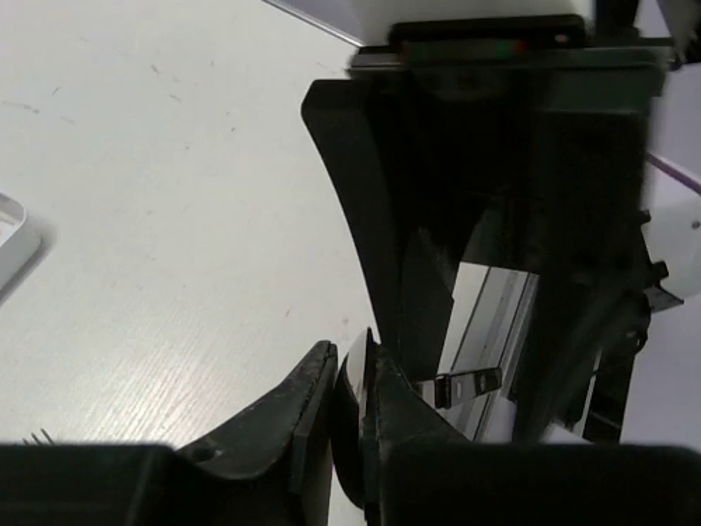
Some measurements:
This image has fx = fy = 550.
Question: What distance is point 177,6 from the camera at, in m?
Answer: Point 177,6 sits 0.643 metres from the camera.

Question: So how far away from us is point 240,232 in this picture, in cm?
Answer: From the viewpoint of this photo, point 240,232 is 52.3 centimetres away.

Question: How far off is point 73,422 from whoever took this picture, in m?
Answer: Point 73,422 appears at a camera distance of 0.418 metres.

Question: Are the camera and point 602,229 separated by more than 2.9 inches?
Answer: Yes

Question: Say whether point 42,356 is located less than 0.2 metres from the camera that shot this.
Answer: No

